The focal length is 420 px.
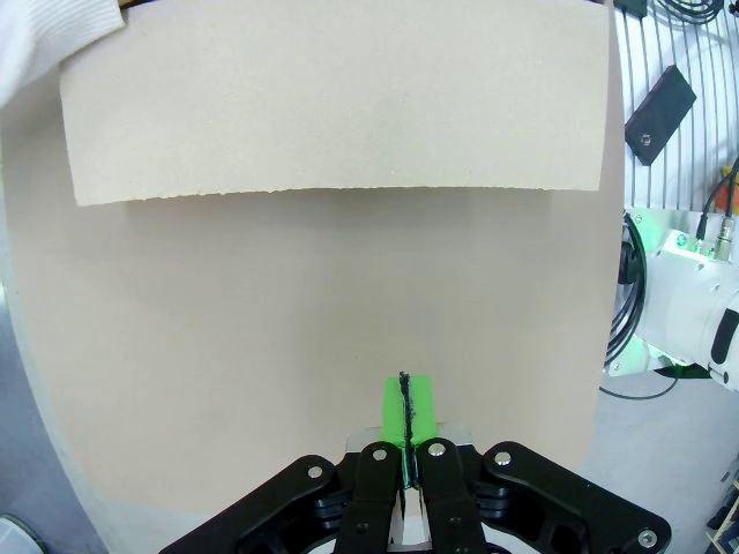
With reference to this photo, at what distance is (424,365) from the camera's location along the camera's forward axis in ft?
1.17

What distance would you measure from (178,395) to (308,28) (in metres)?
0.33

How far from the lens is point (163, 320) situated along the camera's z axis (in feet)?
1.11

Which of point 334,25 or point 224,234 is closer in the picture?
point 334,25

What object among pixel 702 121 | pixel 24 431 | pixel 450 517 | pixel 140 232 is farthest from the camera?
pixel 24 431

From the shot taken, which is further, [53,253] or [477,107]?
[53,253]

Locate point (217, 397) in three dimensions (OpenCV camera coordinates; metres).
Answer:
(-0.139, 0.107, 0.361)

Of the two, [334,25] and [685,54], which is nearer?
[334,25]

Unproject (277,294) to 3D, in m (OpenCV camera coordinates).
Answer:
(-0.073, 0.010, 0.335)

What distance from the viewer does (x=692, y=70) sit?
0.41 meters

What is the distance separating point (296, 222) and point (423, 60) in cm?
17.2

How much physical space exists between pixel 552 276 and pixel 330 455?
0.27m

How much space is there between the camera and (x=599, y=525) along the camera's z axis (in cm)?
7.0

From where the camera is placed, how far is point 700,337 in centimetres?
35.5

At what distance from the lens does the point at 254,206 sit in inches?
12.39

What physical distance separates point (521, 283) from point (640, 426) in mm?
1091

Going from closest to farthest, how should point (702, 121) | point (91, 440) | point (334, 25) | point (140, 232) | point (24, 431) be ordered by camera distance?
point (334, 25)
point (140, 232)
point (91, 440)
point (702, 121)
point (24, 431)

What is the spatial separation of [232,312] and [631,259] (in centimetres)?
46.0

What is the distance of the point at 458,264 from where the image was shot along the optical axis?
33.3 centimetres

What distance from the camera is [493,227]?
326mm

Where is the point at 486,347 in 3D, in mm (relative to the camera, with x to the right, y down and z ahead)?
(105, 58, 355)

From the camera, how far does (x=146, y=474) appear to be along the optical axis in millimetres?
389

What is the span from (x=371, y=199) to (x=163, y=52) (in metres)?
0.19
